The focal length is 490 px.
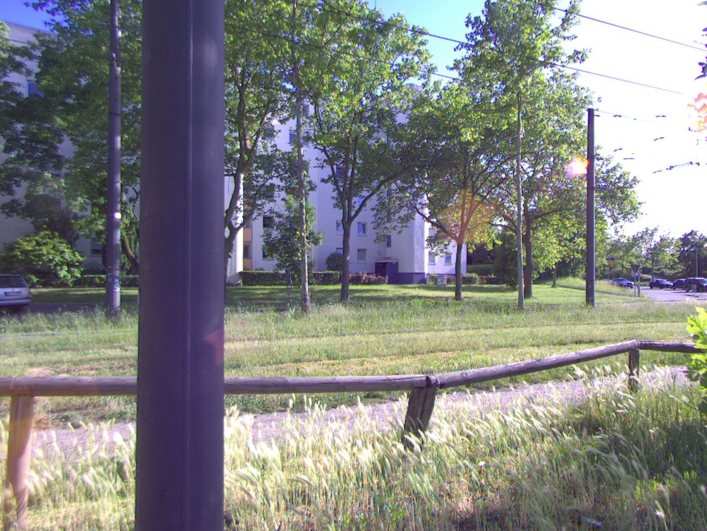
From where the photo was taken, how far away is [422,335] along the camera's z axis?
32.9ft

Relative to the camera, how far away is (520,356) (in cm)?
747

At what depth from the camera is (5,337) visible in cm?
946

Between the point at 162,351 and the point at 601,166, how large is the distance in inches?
1242

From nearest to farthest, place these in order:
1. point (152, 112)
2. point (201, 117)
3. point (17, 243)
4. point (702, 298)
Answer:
point (152, 112)
point (201, 117)
point (702, 298)
point (17, 243)

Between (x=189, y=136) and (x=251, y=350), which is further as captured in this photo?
(x=251, y=350)

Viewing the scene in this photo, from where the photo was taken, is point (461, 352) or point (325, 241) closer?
point (461, 352)

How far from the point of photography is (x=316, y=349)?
849 cm

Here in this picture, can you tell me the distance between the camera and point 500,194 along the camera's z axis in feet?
109

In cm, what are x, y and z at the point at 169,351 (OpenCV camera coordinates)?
(-288, 130, 785)

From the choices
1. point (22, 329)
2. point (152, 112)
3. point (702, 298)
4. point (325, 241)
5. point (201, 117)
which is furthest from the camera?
point (325, 241)

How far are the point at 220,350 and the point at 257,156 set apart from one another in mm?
16675

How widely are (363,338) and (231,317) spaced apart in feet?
12.4

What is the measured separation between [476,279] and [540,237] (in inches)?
786

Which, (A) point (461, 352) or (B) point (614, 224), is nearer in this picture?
(A) point (461, 352)

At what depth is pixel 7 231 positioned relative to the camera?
120ft

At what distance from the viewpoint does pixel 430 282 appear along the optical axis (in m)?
45.3

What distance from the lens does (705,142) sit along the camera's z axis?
4.42 metres

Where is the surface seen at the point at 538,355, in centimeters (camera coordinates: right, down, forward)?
(302, 141, 787)

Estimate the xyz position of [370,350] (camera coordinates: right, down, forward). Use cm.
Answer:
(31, 144, 864)

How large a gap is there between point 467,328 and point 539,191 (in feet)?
81.3

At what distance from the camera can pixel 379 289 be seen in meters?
36.0

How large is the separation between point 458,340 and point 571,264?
63.7m
